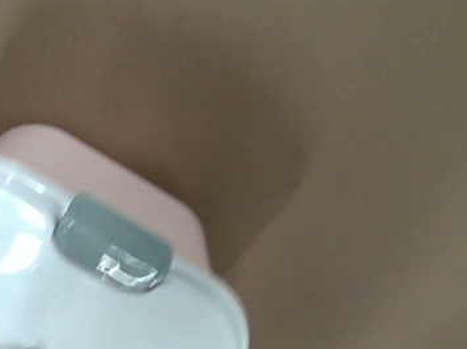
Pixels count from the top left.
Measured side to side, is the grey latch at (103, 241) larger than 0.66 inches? Yes.
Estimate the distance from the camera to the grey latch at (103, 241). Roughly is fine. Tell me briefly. The depth is 10 inches.
